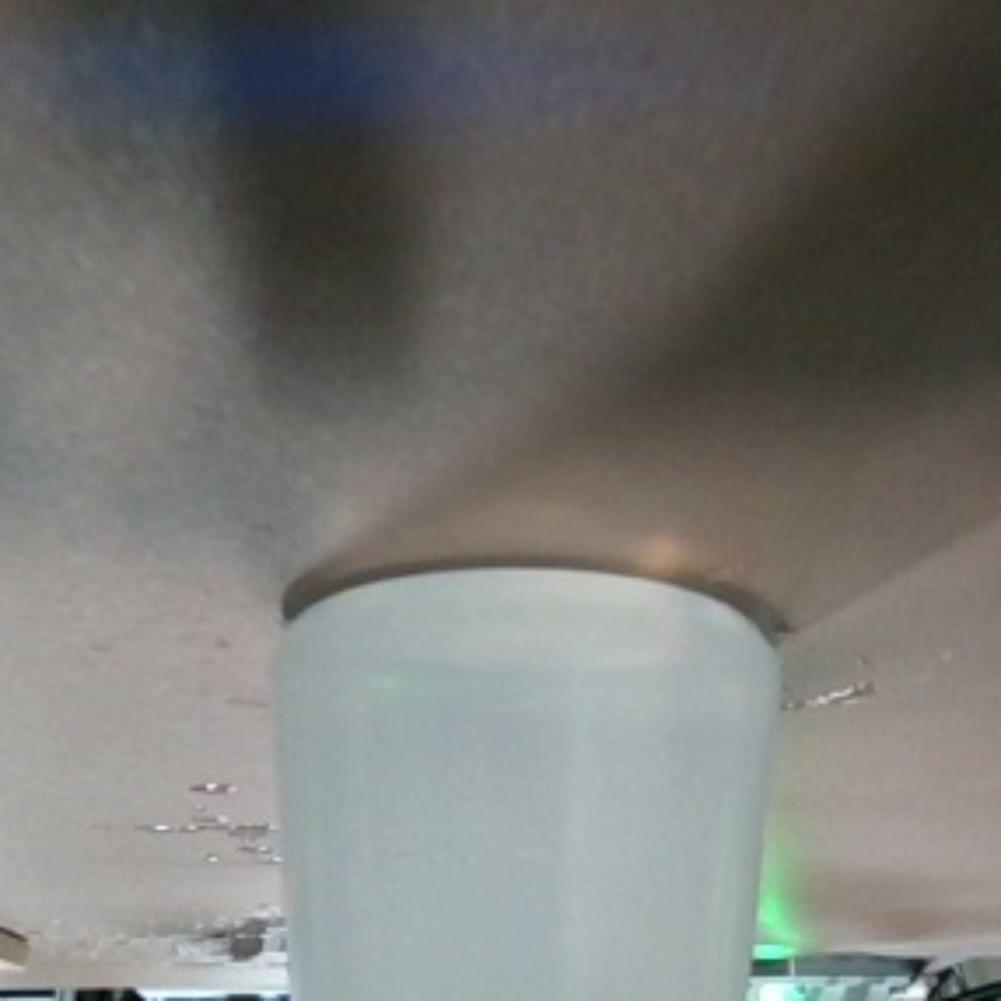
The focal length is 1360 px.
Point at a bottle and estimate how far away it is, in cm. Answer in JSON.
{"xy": [523, 974], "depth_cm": 15.7}
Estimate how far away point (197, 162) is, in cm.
8.8
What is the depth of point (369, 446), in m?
0.132
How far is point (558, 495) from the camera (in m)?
0.145
